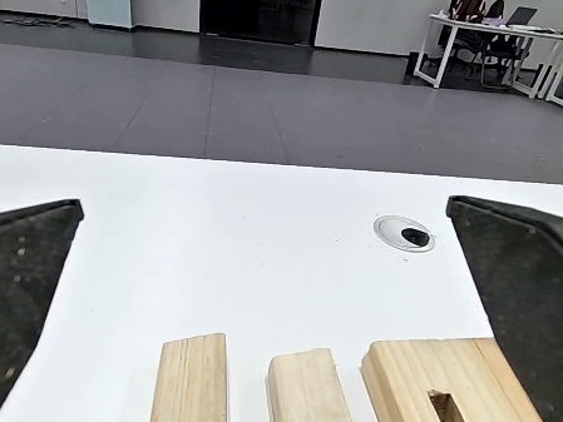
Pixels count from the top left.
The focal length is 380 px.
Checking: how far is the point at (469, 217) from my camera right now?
3.4 inches
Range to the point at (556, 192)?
21.8 inches
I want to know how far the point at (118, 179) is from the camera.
17.3 inches
